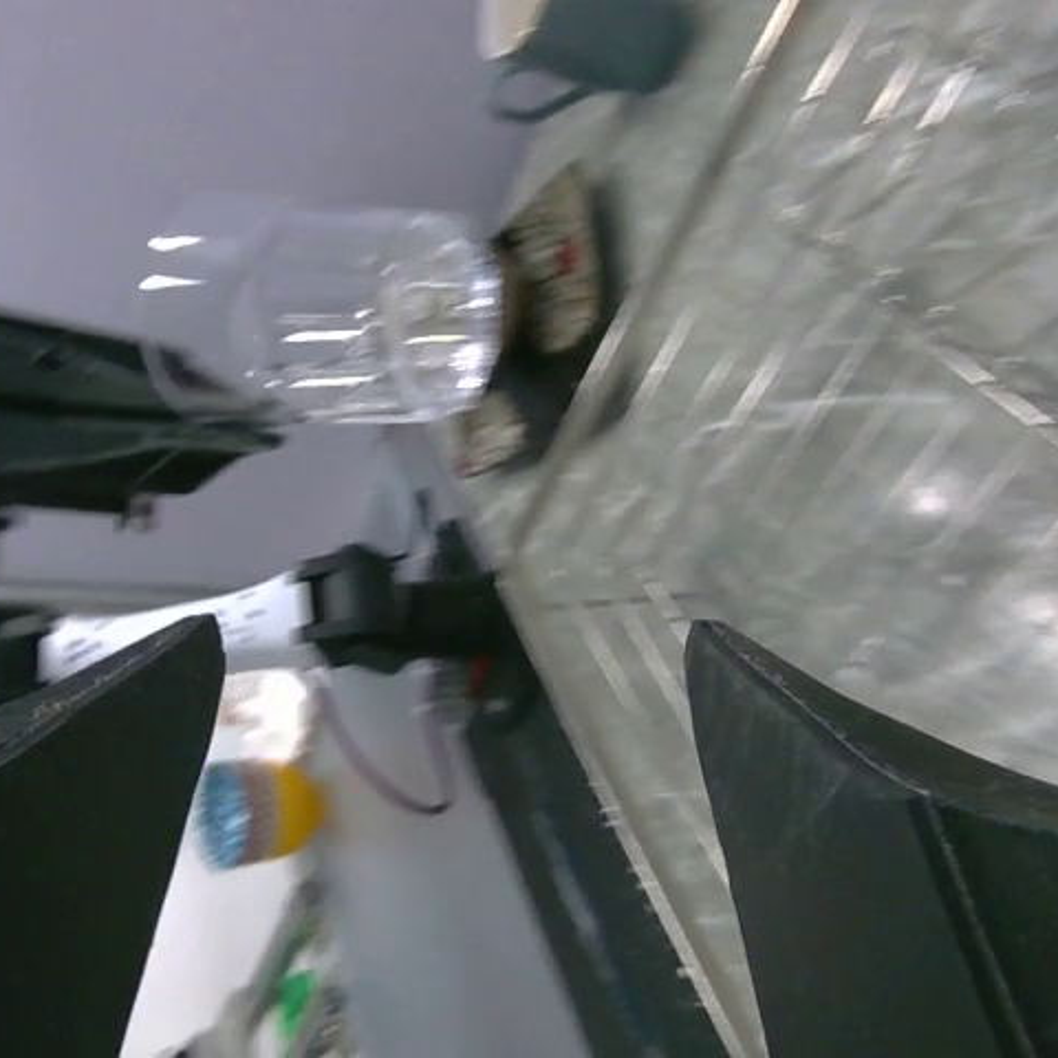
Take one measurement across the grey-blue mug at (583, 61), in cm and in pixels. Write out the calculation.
Physical span ≈ 12.1 cm
Edges: (497, 61), (679, 61)
Span in pixels = 679 - 497 = 182 px
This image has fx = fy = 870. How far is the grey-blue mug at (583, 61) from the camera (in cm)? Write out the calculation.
Depth = focal length · physical span / span in pixels = 870 · 12.1 / 182 = 57.8 cm
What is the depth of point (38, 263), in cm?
70.7
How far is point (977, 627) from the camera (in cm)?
35.9
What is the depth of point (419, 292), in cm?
27.8
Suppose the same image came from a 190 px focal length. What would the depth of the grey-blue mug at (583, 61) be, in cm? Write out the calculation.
Depth = focal length · physical span / span in pixels = 190 · 12.1 / 182 = 12.6 cm
